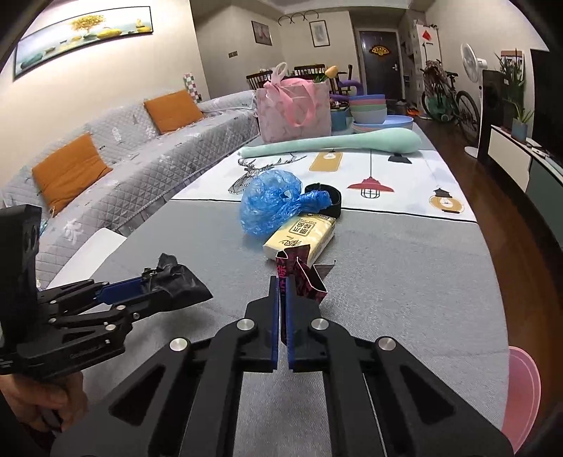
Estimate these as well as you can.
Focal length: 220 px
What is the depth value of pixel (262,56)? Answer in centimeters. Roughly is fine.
It's about 301 cm away.
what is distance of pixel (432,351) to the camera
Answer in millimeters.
Looks like 127 mm.
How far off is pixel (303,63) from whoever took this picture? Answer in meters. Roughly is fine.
Close to 3.68 m.
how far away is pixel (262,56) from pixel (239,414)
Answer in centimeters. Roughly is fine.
Around 444 cm.
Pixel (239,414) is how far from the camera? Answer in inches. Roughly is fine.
Roughly 5 in from the viewpoint.
